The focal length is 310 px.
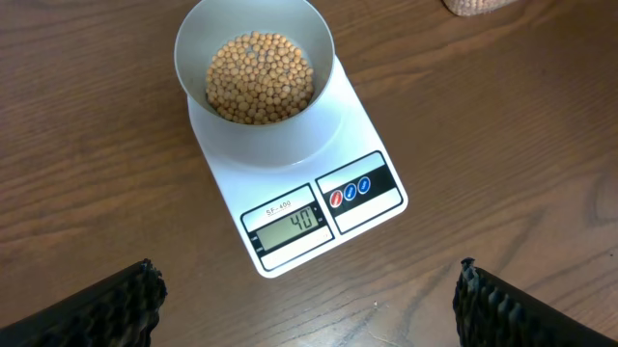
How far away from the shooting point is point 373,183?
291 millimetres

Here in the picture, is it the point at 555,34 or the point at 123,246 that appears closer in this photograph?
the point at 123,246

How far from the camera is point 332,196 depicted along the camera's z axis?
28.5 cm

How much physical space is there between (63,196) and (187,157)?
0.116 meters

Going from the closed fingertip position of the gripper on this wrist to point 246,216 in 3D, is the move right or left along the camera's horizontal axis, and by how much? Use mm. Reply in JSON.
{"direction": "left", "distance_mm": 55}

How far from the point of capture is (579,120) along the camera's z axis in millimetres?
343

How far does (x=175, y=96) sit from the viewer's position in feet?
1.021

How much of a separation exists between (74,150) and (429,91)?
1.176 ft

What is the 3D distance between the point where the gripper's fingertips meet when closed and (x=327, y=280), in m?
0.205

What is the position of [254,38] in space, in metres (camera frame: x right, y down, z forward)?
(-0.051, -0.122, 0.280)

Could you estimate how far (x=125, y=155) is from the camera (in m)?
0.296

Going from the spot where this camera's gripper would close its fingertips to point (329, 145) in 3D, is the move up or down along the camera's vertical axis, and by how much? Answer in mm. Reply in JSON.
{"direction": "up", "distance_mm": 60}

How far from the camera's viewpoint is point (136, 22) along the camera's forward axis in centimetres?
32.3

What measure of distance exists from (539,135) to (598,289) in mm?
164

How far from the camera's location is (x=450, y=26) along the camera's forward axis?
354 millimetres

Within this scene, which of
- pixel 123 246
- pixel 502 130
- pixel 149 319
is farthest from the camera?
pixel 502 130

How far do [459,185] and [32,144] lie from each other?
16.33 inches

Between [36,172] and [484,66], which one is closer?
[36,172]

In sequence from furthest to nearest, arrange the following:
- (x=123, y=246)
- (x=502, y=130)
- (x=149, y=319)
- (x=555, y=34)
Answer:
1. (x=555, y=34)
2. (x=502, y=130)
3. (x=123, y=246)
4. (x=149, y=319)

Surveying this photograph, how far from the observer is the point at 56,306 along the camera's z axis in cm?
6.5

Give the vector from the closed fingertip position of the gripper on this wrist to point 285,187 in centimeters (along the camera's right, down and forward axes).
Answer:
(-2.2, -2.2, 18.4)

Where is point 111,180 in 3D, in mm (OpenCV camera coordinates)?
(-186, 6, 290)

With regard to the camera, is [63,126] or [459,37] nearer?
[63,126]

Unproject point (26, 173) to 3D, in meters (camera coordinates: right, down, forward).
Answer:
(-0.262, -0.001, 0.286)

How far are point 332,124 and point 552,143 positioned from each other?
24.8 cm

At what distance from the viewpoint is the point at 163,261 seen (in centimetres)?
28.1

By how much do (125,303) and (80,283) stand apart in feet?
0.831
